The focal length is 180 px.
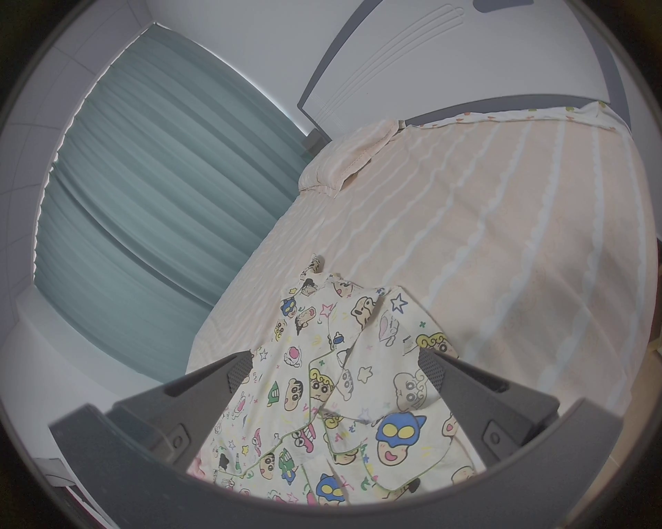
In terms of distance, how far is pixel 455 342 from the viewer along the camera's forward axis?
0.15 meters

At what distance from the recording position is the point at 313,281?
14.97 inches

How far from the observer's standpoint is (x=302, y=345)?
30.0 centimetres

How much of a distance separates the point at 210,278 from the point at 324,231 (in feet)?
4.68

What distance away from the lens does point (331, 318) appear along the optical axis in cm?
27.3

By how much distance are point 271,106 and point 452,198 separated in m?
1.63

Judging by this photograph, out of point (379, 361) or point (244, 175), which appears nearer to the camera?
point (379, 361)

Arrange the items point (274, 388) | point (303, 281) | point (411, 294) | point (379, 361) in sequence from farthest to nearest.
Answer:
point (303, 281), point (274, 388), point (411, 294), point (379, 361)

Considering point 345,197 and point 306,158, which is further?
point 306,158

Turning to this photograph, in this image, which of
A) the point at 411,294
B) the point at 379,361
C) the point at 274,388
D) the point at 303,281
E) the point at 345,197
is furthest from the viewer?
the point at 345,197

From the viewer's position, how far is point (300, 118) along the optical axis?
3.722ft

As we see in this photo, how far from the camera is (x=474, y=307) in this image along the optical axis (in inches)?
6.10

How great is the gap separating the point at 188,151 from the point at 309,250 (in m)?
1.43

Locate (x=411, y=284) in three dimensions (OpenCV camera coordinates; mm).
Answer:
(108, 27, 230)

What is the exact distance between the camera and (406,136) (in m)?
0.52

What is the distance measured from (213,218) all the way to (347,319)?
1.50 metres

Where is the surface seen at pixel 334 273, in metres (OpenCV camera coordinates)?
(0.006, 0.018, 0.361)

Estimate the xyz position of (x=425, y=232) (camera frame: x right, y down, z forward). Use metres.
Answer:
(0.148, -0.050, 0.260)

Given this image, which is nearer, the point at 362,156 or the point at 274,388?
the point at 274,388

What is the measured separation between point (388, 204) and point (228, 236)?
55.87 inches

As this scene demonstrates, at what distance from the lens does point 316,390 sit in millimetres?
220

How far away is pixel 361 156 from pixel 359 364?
0.69 meters

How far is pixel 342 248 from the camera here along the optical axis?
400 mm
